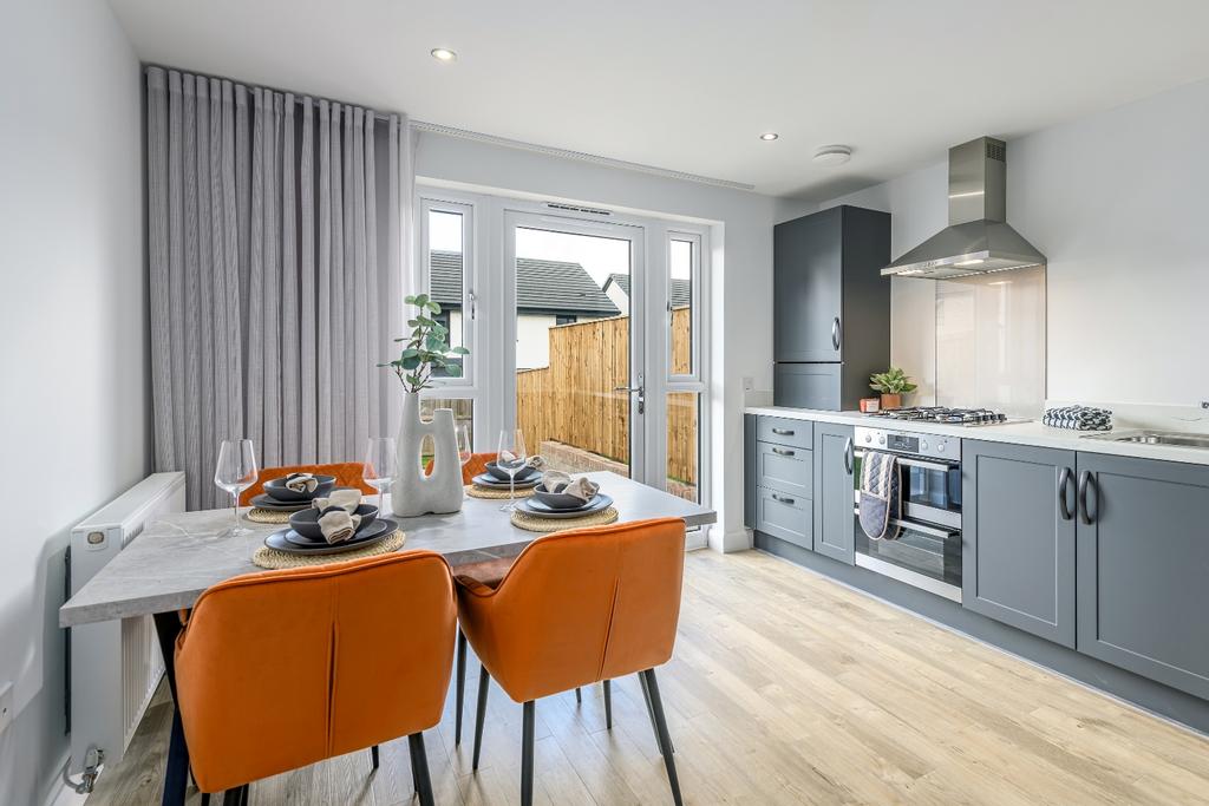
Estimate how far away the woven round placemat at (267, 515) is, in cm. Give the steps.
Edges: (244, 515), (290, 516)
Physical size ≈ 13.1 cm
Size in the image = √((290 - 244)² + (516 - 515)²) = 46 px
Focal length ≈ 610 px
Distance = focal length × physical size / size in the image = 610 × 13.1 / 46 = 173.7 cm
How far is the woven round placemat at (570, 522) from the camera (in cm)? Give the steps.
Edges: (510, 521), (618, 518)
Physical size ≈ 29.4 cm
Size in the image = √((618 - 510)² + (521 - 518)²) = 108 px
Distance = focal length × physical size / size in the image = 610 × 29.4 / 108 = 166.1 cm
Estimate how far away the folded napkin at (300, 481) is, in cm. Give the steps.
Edges: (285, 483), (319, 483)
Physical size ≈ 10.3 cm
Size in the image = 319 - 285 = 34 px
Distance = focal length × physical size / size in the image = 610 × 10.3 / 34 = 184.8 cm
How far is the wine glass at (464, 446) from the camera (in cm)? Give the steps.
Edges: (460, 422), (465, 465)
Physical size ≈ 13.4 cm
Size in the image = √((465 - 460)² + (465 - 422)²) = 43 px
Distance = focal length × physical size / size in the image = 610 × 13.4 / 43 = 190.1 cm
